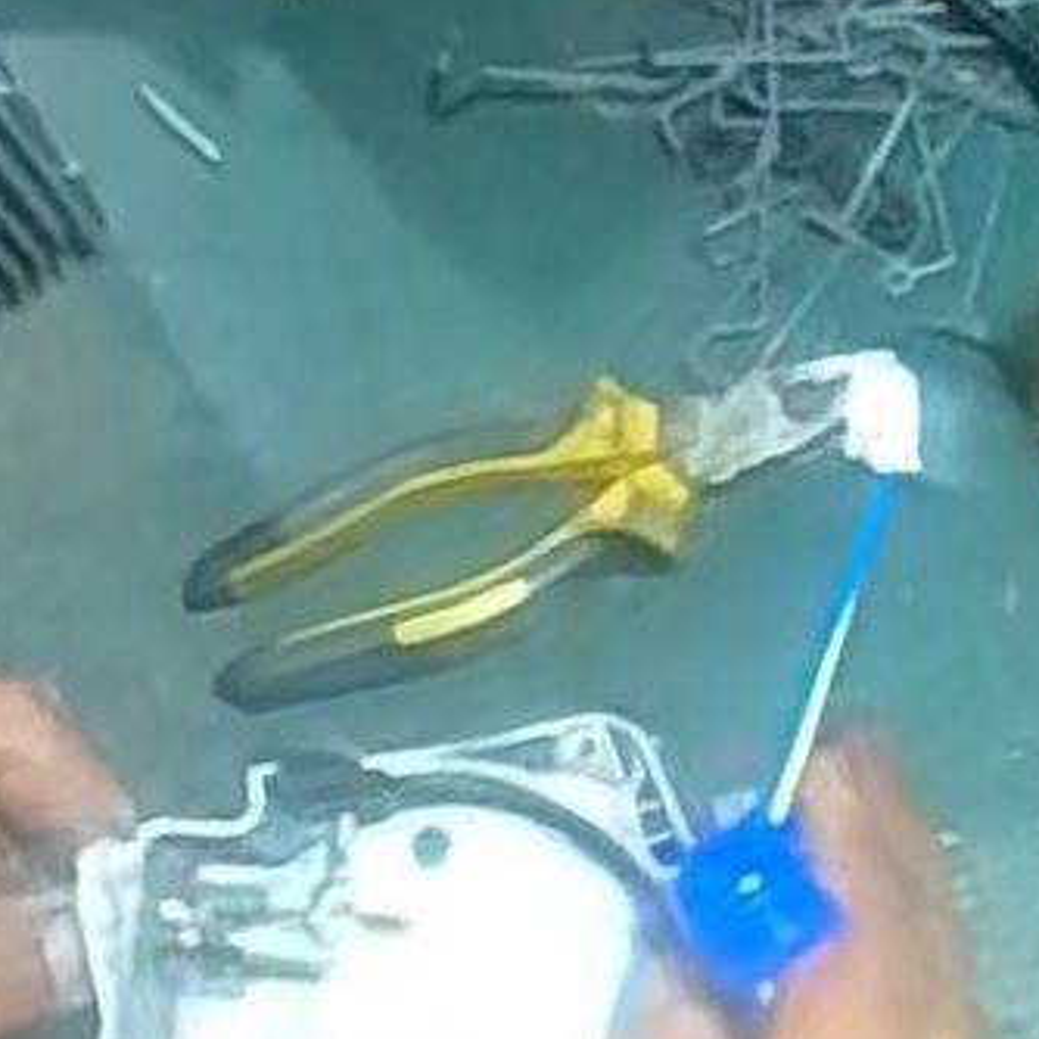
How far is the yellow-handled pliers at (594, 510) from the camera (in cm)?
65.6
